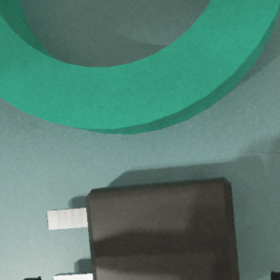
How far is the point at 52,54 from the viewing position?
0.164 meters

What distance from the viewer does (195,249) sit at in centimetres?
13.1

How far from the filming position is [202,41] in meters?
0.128

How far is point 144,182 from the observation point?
0.154 m

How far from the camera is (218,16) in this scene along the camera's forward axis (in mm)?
127
